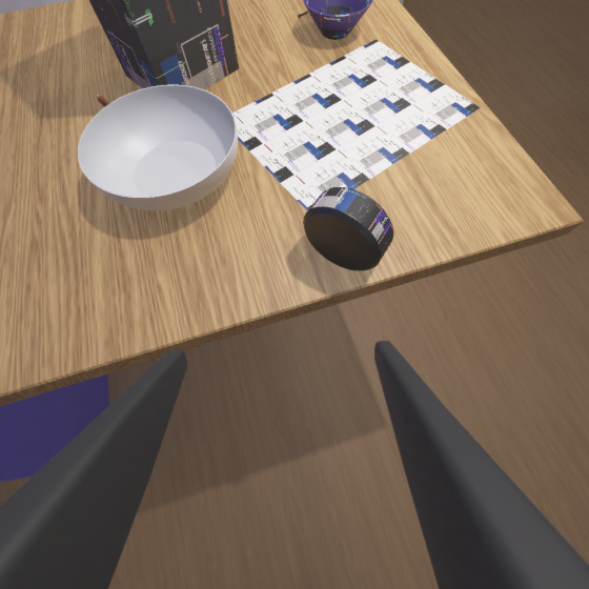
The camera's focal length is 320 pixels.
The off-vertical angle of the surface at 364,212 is 72°.
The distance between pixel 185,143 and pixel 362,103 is 0.252 metres.
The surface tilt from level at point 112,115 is 83°.
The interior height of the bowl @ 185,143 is 0.051 metres.
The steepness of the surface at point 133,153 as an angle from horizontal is 32°.
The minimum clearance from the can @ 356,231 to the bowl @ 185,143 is 0.109 metres.
